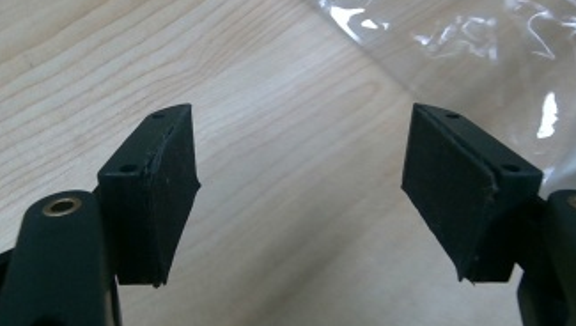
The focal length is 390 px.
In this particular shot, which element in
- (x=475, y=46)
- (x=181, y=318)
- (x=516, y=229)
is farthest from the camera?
(x=475, y=46)

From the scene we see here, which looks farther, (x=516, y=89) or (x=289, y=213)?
(x=516, y=89)

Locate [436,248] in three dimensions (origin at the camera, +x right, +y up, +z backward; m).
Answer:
(0.054, -0.031, -0.141)

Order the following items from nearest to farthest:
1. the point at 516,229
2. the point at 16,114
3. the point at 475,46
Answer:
the point at 516,229 → the point at 16,114 → the point at 475,46

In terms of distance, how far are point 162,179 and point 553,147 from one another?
155 millimetres

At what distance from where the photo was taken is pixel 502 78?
171mm

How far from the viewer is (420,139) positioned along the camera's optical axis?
4.13 inches

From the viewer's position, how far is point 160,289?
0.133 m

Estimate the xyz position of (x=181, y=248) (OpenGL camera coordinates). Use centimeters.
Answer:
(-3.8, -3.1, -13.8)

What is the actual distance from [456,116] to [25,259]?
3.88 inches

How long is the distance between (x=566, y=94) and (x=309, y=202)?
124mm

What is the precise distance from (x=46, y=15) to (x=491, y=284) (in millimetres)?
224

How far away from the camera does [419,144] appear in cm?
10.6

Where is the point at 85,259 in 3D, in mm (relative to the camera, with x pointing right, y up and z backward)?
(-32, -15, -60)

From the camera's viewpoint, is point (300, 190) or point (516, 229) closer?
point (516, 229)

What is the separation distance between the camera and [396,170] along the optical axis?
152mm

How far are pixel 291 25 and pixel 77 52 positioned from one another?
0.327 ft

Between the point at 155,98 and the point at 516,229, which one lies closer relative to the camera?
the point at 516,229

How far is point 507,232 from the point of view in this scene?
0.080 metres

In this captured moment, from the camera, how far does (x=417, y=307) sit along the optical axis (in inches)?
5.23

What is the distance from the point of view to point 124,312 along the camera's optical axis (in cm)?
12.9

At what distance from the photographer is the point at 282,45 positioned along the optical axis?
0.575 feet

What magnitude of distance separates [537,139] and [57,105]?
0.202 m
